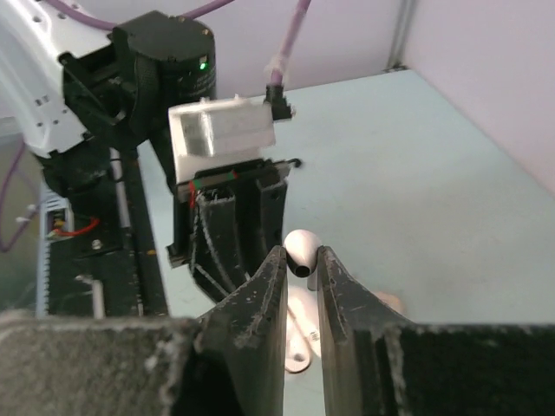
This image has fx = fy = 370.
Determine whether pixel (334, 146) is positioned farther from the camera than pixel (279, 275).
Answer: Yes
How far from the camera would you say pixel (475, 115) is?
Answer: Roughly 804 mm
Checking: how far is pixel (537, 243) from my camera right now?
Answer: Roughly 585 mm
Compare the depth of pixel (349, 132) and pixel (379, 312); which is closer to the camera?
Answer: Pixel (379, 312)
How far off is pixel (245, 203) from whoever took this picture?
Answer: Roughly 256 mm
If you stretched a string from pixel (245, 203) straight to pixel (279, 275), how long would it be?
Answer: Roughly 149 mm
